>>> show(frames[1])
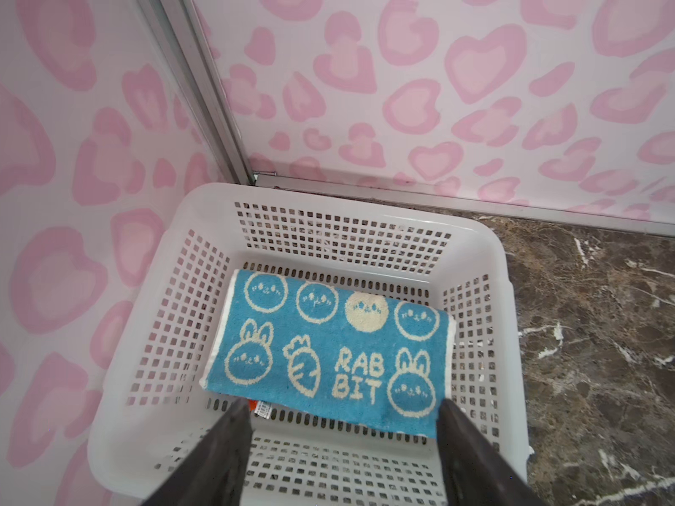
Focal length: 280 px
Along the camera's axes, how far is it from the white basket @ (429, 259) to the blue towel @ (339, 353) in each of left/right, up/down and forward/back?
0.111 meters to the left, 0.097 meters down, 0.037 meters back
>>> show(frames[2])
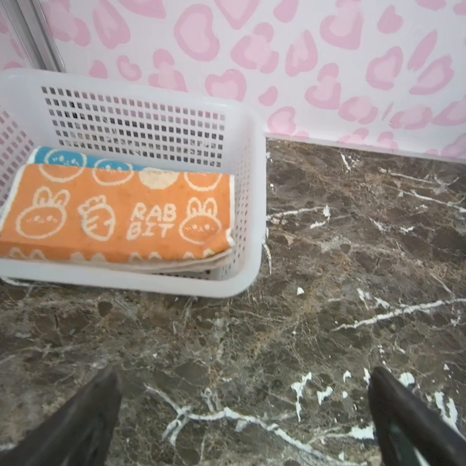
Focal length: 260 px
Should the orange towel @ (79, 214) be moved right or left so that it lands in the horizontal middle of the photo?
right
